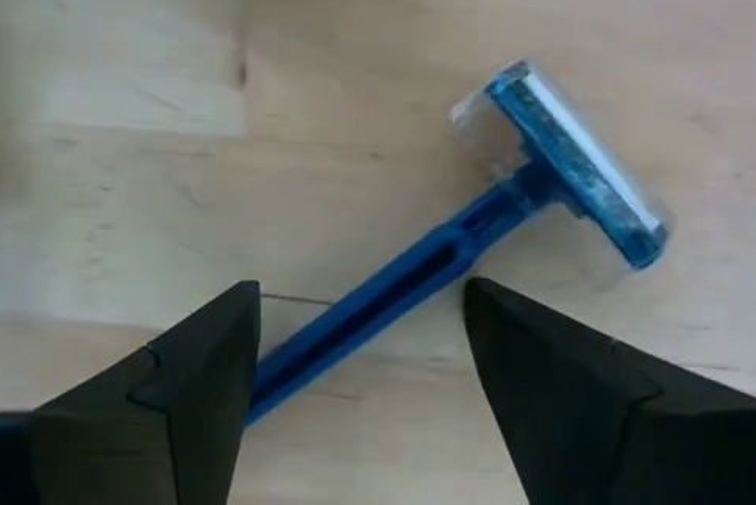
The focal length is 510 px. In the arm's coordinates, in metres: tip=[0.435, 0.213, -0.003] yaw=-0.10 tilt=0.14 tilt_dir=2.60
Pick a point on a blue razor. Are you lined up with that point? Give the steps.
Blue razor: pixel (484, 239)
Going straight down, the gripper lands at: (375, 308)
Offset right in the picture ≈ 0.020 m
Offset up in the picture ≈ 0.017 m
Picture right, in the arm's axes = (cos(yaw), sin(yaw)) = (cos(-0.10), sin(-0.10)) = (0.995, -0.100)
Picture up, in the arm's axes = (-sin(yaw), cos(yaw)) = (0.100, 0.995)
Move = offset right · picture right + offset up · picture up = 0.020 · (0.995, -0.100) + 0.017 · (0.100, 0.995) = (0.022, 0.015) m
New position = tip + move = (0.435, 0.213) + (0.022, 0.015) = (0.457, 0.228) m
Distance to move = √(0.022² + 0.015²) = 0.027 m
Lined up (within 0.02 m)? 0.027 ≥ 0.02, so no
